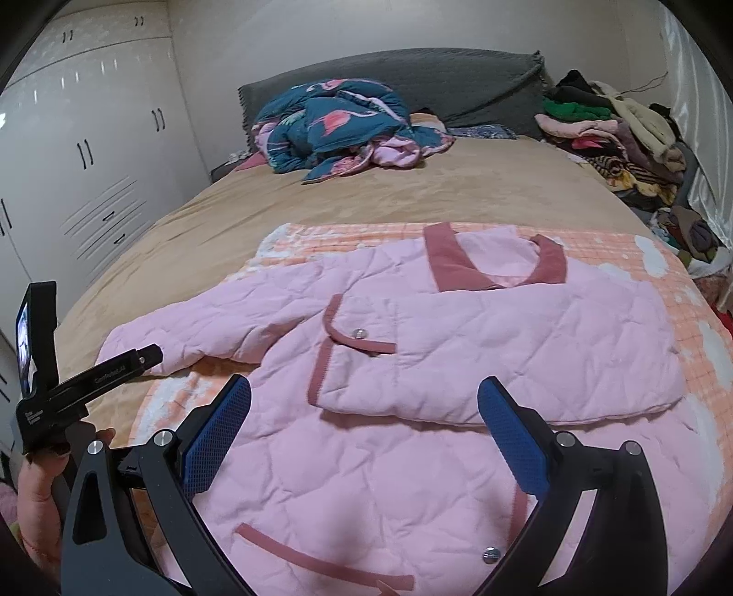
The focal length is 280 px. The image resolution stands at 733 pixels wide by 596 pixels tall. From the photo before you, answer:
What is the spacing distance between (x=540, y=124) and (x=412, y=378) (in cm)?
184.1

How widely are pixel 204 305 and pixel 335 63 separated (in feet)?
6.297

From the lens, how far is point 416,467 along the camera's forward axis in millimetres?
194

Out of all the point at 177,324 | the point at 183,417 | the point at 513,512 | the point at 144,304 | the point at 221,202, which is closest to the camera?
the point at 513,512

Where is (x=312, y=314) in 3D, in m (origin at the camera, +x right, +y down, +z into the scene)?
(-0.064, 0.015, 0.344)

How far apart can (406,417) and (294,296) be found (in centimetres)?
22.7

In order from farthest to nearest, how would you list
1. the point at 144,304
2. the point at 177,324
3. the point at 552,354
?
the point at 144,304 > the point at 177,324 > the point at 552,354

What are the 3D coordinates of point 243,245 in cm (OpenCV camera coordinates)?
(-29.4, -13.8, 63.4)

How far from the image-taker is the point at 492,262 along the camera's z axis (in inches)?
15.13

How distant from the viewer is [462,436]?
0.685ft

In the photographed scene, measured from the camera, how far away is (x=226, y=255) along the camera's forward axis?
608mm

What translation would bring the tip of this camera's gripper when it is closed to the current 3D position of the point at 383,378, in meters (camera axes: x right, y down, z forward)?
(0.015, 0.028, 0.106)

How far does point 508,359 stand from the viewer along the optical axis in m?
0.220

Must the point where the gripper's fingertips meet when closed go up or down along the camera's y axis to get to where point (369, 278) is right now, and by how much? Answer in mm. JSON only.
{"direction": "up", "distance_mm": 70}

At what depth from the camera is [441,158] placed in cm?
97.7

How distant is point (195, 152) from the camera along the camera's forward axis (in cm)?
208.7

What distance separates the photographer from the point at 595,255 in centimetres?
40.9

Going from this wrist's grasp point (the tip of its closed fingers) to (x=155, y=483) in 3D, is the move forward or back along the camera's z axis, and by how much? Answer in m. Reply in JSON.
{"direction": "back", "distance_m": 0.085}

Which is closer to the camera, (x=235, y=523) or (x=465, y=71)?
(x=235, y=523)

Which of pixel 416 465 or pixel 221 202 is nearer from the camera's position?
pixel 416 465

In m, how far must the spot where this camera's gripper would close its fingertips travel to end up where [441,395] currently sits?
0.110

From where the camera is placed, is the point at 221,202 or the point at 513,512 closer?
the point at 513,512

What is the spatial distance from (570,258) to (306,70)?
2044 millimetres

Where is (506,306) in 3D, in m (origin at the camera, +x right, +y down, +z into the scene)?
(0.149, 0.005, 0.271)

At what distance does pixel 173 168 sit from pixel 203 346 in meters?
2.516

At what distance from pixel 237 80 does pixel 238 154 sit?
0.699 m

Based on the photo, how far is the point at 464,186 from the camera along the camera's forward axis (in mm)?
718
